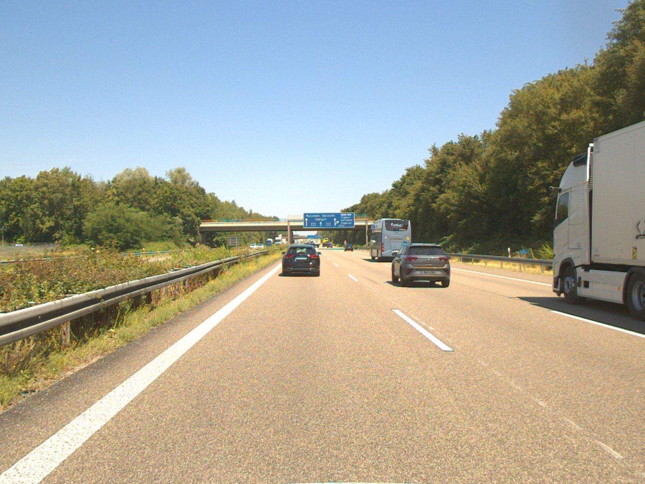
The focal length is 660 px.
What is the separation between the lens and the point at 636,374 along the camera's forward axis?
7.91 meters

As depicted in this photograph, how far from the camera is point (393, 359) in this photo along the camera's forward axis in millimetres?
8936

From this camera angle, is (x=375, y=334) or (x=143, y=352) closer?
(x=143, y=352)

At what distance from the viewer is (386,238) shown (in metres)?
54.2

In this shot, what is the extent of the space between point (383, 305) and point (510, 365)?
8251 mm

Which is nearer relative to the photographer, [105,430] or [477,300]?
[105,430]

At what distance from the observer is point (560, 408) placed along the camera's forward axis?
20.6ft

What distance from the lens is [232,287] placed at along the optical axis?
22728 mm

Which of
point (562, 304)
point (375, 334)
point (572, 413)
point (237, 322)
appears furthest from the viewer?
point (562, 304)

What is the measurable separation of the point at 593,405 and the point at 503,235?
189 ft

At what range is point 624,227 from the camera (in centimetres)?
1456

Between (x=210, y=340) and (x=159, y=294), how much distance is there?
723 centimetres

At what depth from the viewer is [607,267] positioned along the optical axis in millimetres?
16168

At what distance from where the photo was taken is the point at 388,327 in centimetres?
1233

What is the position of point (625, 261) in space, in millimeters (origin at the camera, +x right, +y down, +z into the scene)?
(6620, 400, 14424)

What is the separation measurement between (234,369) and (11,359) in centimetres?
248

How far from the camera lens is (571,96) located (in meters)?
49.8

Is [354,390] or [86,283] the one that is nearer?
[354,390]

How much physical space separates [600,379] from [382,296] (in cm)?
1188

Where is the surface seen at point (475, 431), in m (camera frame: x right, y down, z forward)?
(1.27, 1.49, 5.46)

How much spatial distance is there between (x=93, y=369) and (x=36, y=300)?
114 cm

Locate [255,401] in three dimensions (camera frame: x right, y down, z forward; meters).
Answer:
(-0.65, 1.47, 6.38)

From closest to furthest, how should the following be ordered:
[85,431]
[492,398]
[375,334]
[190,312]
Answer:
[85,431] → [492,398] → [375,334] → [190,312]
